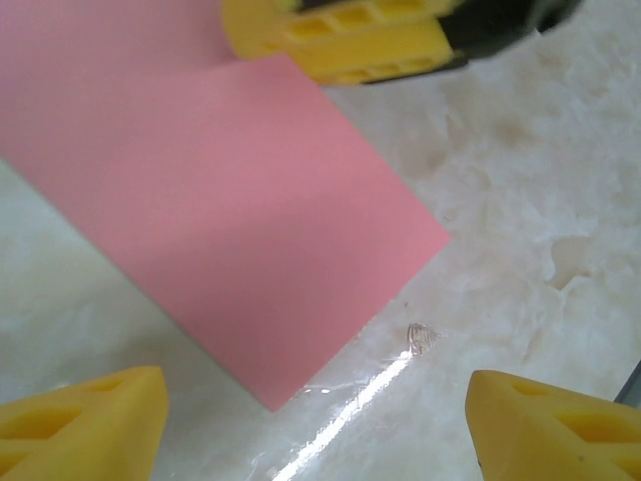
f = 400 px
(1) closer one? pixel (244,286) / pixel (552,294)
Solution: pixel (244,286)
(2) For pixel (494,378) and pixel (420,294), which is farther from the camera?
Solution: pixel (420,294)
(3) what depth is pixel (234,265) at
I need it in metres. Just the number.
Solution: 0.154
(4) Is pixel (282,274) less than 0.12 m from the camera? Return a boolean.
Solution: False
